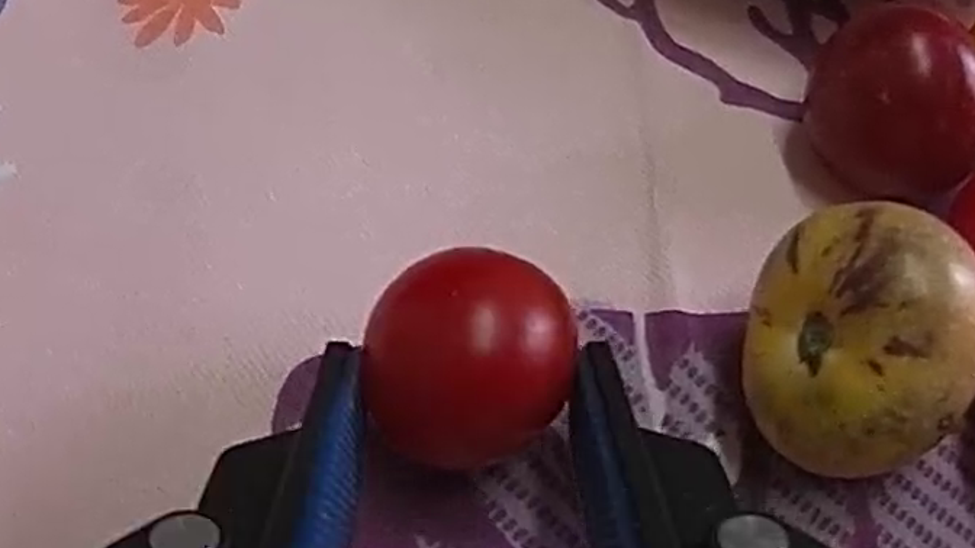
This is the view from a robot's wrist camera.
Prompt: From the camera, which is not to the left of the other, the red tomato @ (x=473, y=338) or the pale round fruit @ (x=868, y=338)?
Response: the pale round fruit

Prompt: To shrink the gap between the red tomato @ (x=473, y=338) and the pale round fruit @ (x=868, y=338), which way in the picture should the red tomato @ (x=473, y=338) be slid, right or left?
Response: right

